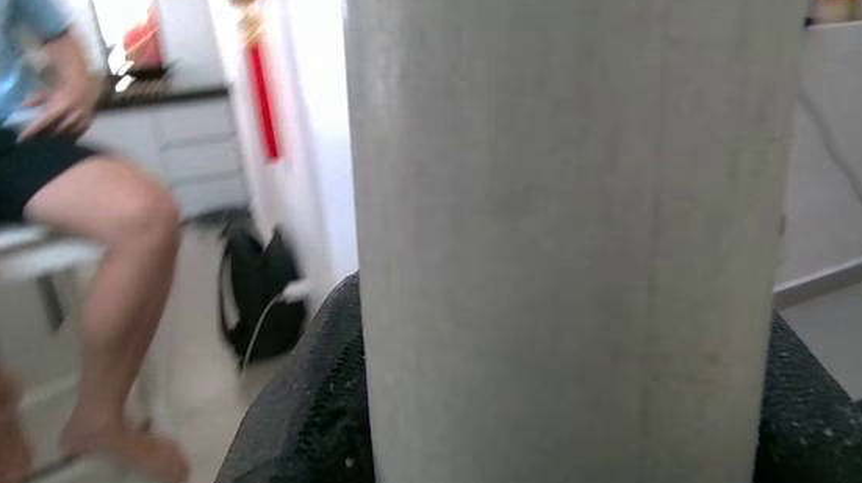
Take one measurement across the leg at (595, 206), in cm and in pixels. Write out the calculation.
Real size ~ 3.8 cm
Endpoints: (357, 206), (782, 206)
Apparent size = 782 - 357 = 425 px
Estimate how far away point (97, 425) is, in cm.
101.4
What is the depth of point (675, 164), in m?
0.052
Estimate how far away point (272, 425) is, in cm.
6.1
